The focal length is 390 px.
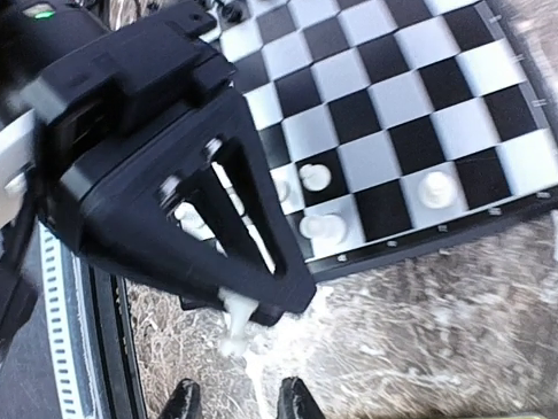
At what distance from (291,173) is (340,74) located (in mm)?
75

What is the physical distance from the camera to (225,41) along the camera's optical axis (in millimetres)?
294

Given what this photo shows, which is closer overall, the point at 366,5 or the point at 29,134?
the point at 29,134

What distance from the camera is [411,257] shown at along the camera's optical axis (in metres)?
0.220

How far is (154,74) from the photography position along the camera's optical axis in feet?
0.304

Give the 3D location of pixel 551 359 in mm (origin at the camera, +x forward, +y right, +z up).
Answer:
(189, 167, -91)

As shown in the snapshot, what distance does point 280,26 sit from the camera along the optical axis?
27.5 cm

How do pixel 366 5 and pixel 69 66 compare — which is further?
pixel 366 5

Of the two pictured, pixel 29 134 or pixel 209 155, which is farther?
pixel 209 155

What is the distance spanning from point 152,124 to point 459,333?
8.18 inches

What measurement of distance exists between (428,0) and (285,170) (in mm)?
156

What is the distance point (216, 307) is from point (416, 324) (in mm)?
141

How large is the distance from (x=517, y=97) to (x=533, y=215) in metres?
0.071

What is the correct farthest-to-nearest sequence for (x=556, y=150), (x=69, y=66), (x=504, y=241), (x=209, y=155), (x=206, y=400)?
1. (x=206, y=400)
2. (x=504, y=241)
3. (x=556, y=150)
4. (x=209, y=155)
5. (x=69, y=66)

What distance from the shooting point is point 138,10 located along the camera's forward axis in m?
0.371

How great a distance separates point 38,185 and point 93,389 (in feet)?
0.946

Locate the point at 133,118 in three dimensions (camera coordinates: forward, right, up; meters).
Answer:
(0.098, -0.038, 0.024)

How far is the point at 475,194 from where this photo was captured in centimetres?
20.8

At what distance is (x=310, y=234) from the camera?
24.4cm

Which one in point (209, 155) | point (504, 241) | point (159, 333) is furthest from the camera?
point (159, 333)

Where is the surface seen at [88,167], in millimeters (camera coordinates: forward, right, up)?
(94, -49, 11)

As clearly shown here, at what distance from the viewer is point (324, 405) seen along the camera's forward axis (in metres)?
0.241

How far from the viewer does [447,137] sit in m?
0.219
